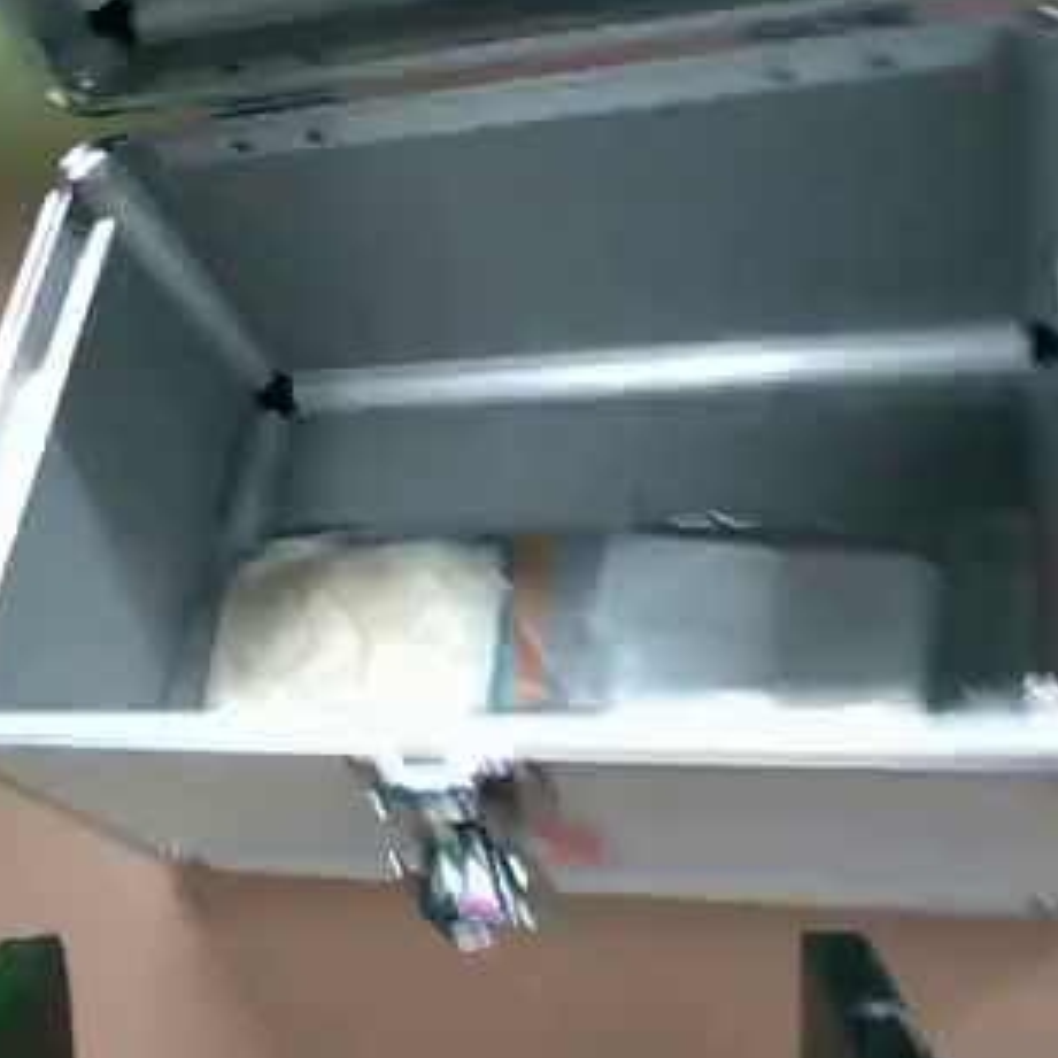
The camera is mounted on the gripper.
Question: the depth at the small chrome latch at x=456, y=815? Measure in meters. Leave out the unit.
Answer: 0.233

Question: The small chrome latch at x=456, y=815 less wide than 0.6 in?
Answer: no

